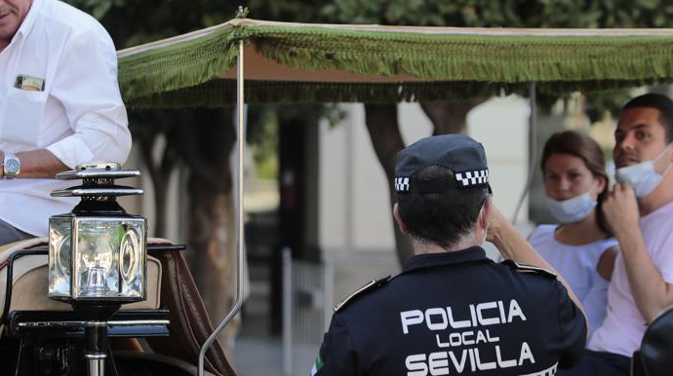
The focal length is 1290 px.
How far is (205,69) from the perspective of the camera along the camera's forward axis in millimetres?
3623

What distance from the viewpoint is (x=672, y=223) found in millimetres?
4230

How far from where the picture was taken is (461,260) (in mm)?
2743

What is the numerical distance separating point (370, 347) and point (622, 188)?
1788 millimetres

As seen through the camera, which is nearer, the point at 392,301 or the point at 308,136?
the point at 392,301

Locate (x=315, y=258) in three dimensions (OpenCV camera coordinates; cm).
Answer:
(-22, 73, 1339)

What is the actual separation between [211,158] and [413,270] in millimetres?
6955

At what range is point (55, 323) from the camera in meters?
3.15

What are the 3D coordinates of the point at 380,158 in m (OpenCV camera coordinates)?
(0.26, -0.18, 7.74)

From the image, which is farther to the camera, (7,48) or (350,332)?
(7,48)

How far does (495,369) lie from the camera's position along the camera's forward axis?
2679 millimetres

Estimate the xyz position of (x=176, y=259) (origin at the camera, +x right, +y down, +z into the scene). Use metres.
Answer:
(-0.43, 0.19, 3.46)

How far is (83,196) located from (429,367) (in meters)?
0.98

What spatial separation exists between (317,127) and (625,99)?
510cm

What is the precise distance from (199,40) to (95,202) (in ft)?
2.47

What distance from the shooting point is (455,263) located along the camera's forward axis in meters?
2.74

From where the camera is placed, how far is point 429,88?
5.19m

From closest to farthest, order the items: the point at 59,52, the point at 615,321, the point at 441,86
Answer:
the point at 59,52 → the point at 615,321 → the point at 441,86

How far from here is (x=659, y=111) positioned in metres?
4.32

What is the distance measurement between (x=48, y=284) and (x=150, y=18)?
5.11 meters

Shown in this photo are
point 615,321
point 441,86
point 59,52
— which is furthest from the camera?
point 441,86

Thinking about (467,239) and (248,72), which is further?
(248,72)

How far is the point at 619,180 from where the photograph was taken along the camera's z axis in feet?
14.1
